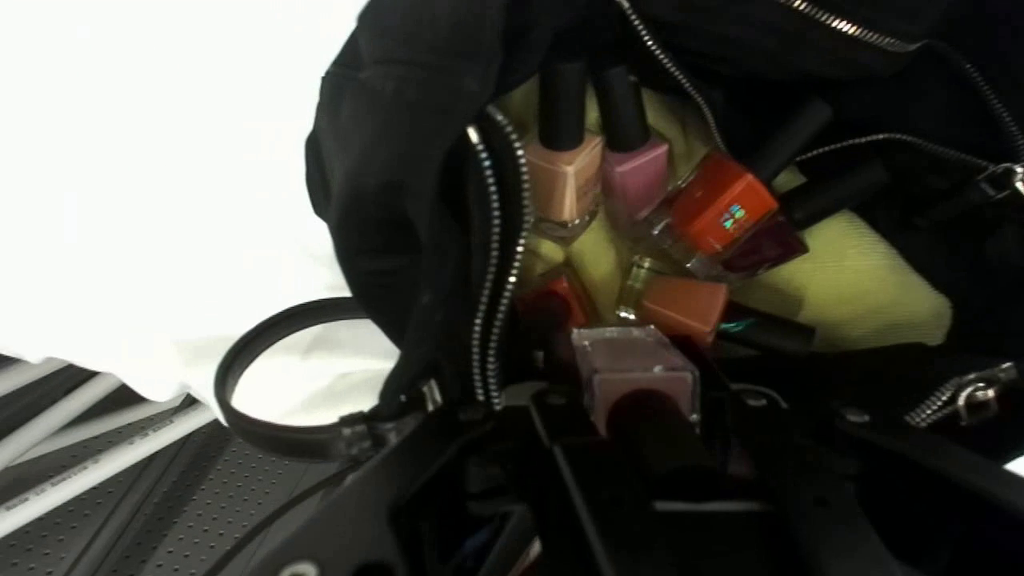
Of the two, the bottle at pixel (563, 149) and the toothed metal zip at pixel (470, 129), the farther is the bottle.
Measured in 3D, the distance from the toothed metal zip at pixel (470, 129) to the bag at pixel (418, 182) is 0.018m.
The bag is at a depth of 0.142m.
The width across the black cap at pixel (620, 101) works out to 0.016m.
